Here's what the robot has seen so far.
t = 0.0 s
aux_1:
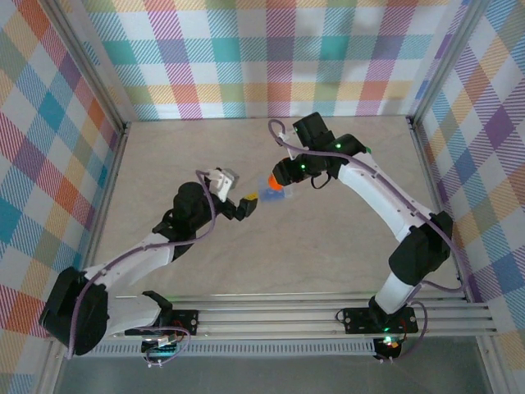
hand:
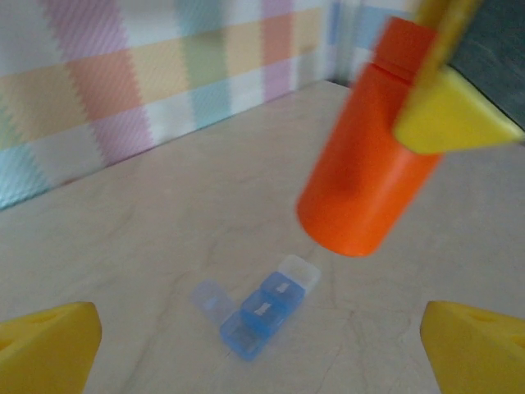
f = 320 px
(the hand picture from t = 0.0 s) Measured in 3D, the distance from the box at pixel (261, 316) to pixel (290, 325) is 36 millimetres.
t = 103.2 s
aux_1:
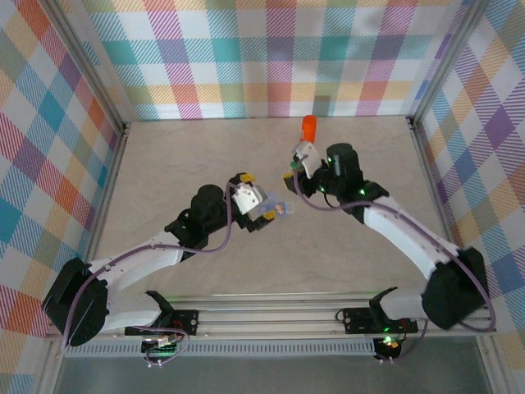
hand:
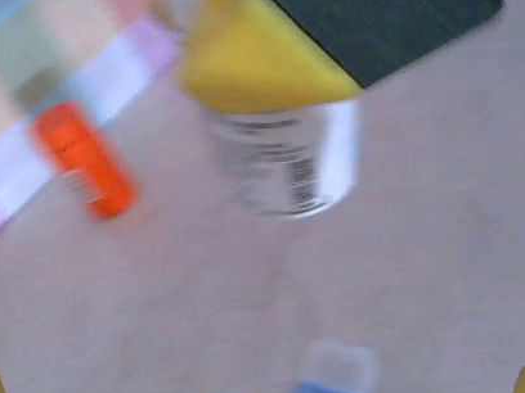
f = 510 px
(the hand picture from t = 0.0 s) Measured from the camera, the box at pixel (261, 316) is 295 millimetres away.
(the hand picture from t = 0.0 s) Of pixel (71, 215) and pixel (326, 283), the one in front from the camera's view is pixel (326, 283).
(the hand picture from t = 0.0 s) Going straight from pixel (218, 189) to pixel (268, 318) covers 227 millimetres.
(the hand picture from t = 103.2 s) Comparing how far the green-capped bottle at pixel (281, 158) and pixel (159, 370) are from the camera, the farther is pixel (159, 370).
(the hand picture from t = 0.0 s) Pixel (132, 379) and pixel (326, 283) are 206 millimetres apart.
